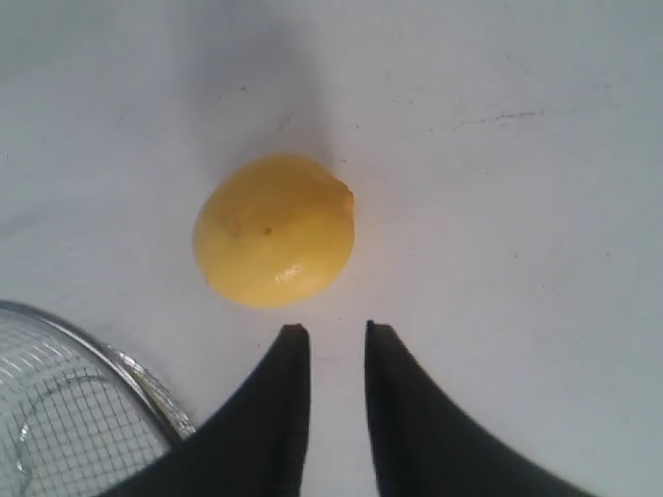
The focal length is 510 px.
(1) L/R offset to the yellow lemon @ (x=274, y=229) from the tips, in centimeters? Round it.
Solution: Best guess: 2 cm to the left.
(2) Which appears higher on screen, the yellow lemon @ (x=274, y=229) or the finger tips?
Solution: The yellow lemon @ (x=274, y=229) is higher in the image.
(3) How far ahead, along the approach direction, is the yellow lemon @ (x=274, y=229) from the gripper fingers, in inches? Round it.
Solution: Something like 2 in.
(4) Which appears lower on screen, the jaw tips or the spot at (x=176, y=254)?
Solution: The jaw tips are lower in the image.
